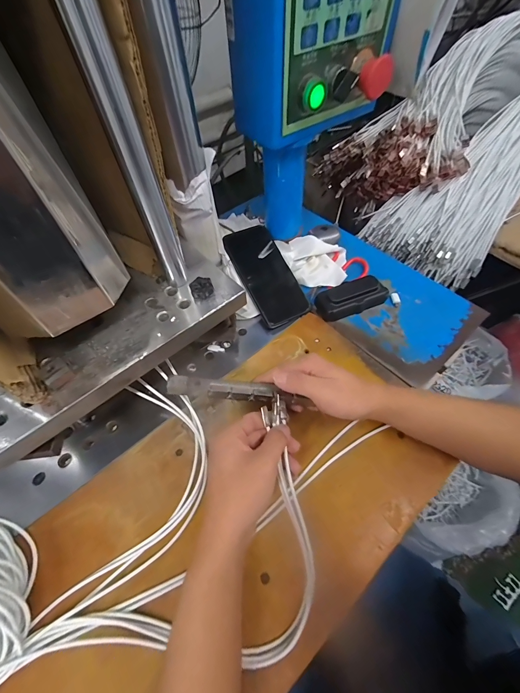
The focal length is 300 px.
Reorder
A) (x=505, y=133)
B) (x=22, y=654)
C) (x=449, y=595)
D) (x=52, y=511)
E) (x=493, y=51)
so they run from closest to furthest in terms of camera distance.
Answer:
(x=22, y=654), (x=52, y=511), (x=449, y=595), (x=505, y=133), (x=493, y=51)

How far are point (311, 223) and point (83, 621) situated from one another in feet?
2.06

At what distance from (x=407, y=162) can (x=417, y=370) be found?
1.331 feet

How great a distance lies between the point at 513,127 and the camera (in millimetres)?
531

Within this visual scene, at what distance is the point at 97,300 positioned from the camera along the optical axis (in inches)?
9.88

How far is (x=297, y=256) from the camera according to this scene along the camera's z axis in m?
0.49

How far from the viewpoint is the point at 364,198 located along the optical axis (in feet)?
2.15

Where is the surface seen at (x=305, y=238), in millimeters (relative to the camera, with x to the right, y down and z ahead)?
(74, -178, 487)

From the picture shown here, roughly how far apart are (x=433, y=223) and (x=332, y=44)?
0.35 meters

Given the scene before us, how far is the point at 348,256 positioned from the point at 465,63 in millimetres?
496

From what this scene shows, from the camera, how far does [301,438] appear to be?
0.35 metres

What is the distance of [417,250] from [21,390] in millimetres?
628

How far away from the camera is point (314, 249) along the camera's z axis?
0.49 metres

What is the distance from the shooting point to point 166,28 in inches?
9.40

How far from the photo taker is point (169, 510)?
1.035 feet

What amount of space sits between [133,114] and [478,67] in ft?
2.54

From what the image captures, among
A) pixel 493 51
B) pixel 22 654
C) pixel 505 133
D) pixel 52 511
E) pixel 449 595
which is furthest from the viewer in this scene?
pixel 493 51

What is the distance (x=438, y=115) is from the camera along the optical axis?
577 millimetres

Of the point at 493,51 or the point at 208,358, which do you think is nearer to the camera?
the point at 208,358

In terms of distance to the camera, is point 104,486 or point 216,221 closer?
point 104,486

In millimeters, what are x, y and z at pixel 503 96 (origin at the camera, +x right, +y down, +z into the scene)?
(526, -539, 641)

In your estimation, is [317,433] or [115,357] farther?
[317,433]

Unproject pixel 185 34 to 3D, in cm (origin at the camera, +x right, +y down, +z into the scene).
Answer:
(-16.6, -69.6, 66.2)
